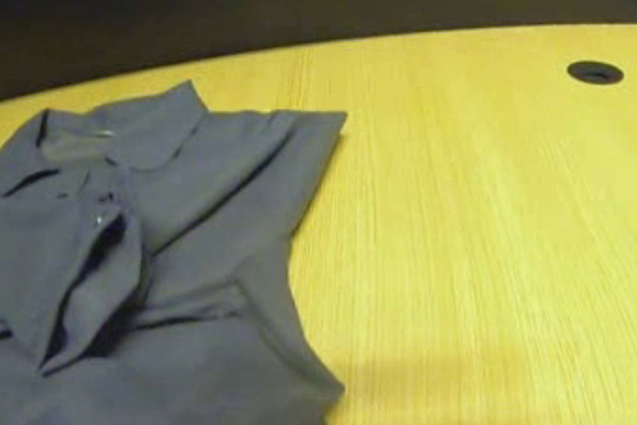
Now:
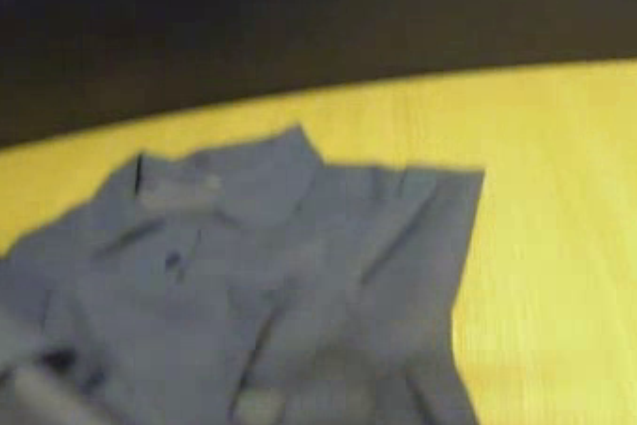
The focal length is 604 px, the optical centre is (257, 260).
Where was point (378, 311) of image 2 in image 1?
[226, 237]
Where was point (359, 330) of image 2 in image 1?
[206, 254]
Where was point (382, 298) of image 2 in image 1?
[231, 224]
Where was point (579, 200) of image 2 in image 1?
[436, 139]
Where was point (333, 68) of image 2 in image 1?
[228, 36]
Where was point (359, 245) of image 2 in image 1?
[217, 176]
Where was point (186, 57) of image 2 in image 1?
[89, 24]
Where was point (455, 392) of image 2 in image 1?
[281, 292]
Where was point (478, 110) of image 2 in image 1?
[357, 66]
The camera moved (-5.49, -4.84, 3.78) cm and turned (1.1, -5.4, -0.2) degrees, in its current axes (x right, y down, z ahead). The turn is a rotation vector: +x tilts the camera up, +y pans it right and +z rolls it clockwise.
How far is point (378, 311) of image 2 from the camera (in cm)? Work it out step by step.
In image 1: (226, 237)
Lens distortion: too large to triangulate
Estimated depth ≈ 34.7 cm
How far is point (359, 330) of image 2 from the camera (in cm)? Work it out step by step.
In image 1: (206, 254)
Lens distortion: too large to triangulate
Estimated depth ≈ 33.7 cm
